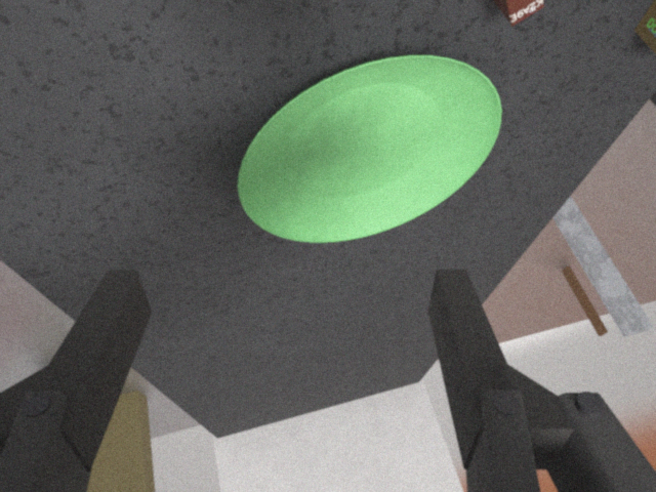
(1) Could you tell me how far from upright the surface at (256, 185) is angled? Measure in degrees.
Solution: 61
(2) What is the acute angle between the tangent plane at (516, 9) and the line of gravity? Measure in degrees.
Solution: 89
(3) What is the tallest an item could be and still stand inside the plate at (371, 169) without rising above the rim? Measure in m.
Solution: 0.023
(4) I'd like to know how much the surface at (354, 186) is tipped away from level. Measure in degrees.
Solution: 0
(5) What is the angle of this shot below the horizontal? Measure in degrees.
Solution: 28
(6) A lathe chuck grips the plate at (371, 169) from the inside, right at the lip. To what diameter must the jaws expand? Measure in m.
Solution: 0.211
